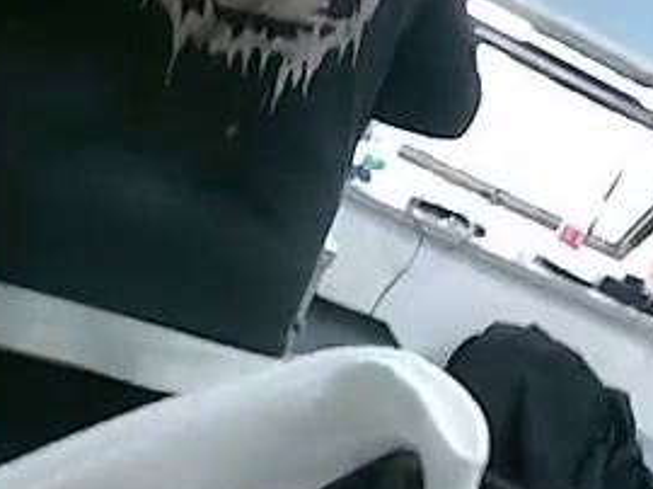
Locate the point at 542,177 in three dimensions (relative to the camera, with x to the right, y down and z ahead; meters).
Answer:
(0.478, -0.151, 2.402)

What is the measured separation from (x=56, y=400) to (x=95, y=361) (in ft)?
0.126

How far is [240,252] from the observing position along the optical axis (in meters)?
0.800

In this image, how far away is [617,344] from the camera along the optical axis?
2400 millimetres

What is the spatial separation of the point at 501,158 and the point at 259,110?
5.480 feet

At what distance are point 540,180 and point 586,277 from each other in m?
0.243

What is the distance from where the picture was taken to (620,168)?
94.19 inches

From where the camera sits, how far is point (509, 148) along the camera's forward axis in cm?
239.5

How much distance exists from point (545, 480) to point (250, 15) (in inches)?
60.95

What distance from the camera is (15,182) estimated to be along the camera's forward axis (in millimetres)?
770

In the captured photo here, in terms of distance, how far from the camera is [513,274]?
2382mm

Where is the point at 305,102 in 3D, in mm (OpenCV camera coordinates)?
(-14, -100, 798)

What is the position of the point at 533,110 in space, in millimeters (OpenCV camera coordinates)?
(451, -297, 2381)

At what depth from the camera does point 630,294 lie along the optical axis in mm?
2400

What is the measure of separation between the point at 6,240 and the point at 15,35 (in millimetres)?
137

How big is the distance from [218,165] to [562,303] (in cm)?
171.1

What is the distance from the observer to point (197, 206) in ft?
2.585

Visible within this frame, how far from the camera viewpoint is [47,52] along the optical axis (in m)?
0.777
